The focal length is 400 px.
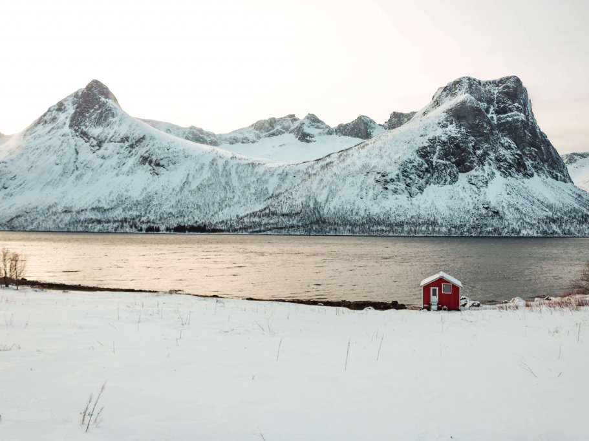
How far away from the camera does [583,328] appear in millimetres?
16215

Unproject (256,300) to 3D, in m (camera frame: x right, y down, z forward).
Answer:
(-3.23, 6.82, 34.13)

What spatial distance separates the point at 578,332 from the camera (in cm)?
1524

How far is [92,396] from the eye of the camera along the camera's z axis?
298 inches

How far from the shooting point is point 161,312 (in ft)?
63.1

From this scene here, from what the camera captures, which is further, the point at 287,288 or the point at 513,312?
the point at 287,288

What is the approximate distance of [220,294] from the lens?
45.4m

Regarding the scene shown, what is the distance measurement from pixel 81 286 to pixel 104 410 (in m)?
38.4

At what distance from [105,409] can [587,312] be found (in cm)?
2470

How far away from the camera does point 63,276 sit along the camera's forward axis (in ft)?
185

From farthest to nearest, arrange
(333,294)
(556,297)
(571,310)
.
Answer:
(333,294)
(556,297)
(571,310)

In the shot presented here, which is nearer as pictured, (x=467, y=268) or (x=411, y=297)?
(x=411, y=297)

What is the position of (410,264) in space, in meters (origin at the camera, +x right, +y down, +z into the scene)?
(22.70, 8.60, 77.54)

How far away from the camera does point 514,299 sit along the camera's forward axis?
36.2 metres

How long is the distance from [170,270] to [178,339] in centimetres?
5600

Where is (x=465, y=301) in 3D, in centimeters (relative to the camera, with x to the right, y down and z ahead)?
(1517, 725, 3520)

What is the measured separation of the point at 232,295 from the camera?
146 feet

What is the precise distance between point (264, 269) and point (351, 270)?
1477 centimetres

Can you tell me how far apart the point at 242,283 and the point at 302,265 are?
23.9m

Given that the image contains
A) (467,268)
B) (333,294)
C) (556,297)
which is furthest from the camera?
(467,268)

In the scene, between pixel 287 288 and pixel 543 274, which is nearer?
pixel 287 288

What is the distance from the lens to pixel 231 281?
183 feet

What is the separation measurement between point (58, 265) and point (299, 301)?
52960 mm
